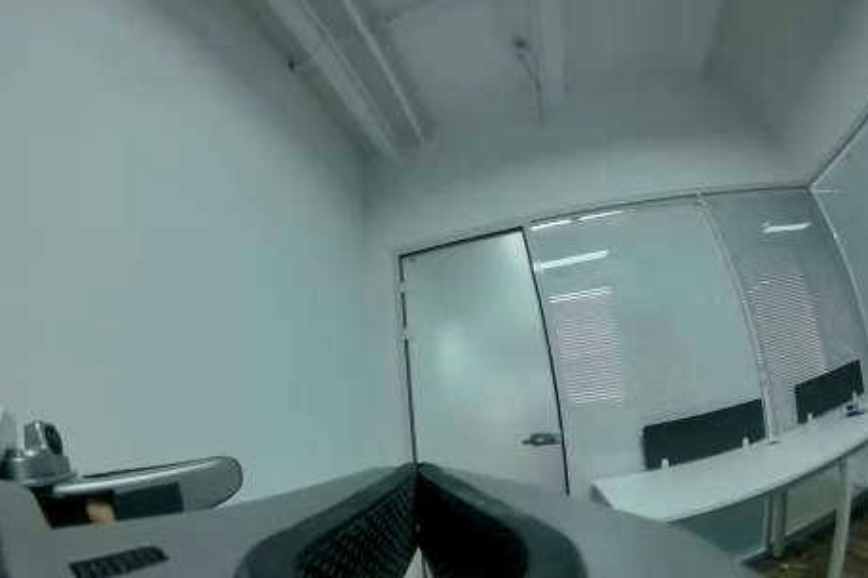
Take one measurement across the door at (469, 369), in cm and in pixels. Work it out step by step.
True span ≈ 89.6 cm
Edge pixels: (407, 379), (550, 358)
Apparent span = √((550 − 407)² + (379 − 358)²) = 145 px
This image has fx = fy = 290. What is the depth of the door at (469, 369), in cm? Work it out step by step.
Distance = focal length × true span ÷ apparent span = 290 × 89.6 ÷ 145 = 179.2 cm
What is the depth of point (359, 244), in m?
2.173
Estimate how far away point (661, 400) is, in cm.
130.2
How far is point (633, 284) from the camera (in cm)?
150.8
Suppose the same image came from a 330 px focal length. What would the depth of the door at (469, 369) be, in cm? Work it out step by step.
Distance = focal length × true span ÷ apparent span = 330 × 89.6 ÷ 145 = 203.9 cm
